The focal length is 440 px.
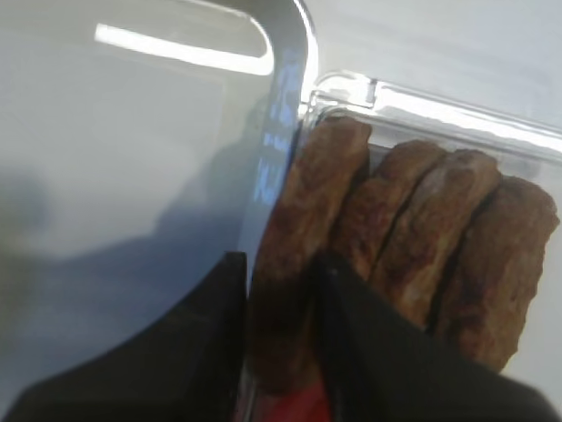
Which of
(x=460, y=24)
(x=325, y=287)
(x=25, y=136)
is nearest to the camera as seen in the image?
(x=325, y=287)

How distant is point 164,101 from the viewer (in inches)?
6.83

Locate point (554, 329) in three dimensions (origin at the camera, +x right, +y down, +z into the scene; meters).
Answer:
(0.137, 0.060, 0.226)

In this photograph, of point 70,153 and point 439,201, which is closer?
point 439,201

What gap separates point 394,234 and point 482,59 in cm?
11.0

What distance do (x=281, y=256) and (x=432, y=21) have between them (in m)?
0.136

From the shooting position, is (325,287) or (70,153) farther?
(70,153)

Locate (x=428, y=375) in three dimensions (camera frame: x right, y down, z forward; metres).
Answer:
(0.020, 0.022, 0.061)

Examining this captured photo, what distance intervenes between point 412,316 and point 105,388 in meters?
0.102

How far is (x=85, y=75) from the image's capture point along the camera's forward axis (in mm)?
167

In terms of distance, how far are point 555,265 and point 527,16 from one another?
4.66 inches

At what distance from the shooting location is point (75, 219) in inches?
6.87

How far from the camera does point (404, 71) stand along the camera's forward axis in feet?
0.623

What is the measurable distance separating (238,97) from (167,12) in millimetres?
41

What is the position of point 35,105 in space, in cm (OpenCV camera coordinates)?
(-9.1, -3.9, 16.6)

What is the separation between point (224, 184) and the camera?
0.182 m

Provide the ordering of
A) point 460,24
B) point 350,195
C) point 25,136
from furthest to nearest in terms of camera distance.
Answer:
point 460,24, point 25,136, point 350,195

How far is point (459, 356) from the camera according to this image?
2.69 inches

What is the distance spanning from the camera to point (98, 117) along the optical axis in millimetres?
170

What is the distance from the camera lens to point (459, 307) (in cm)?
14.4

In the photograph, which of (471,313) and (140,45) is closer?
(471,313)

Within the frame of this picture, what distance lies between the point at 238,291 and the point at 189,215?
86 millimetres

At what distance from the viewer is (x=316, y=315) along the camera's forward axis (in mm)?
121
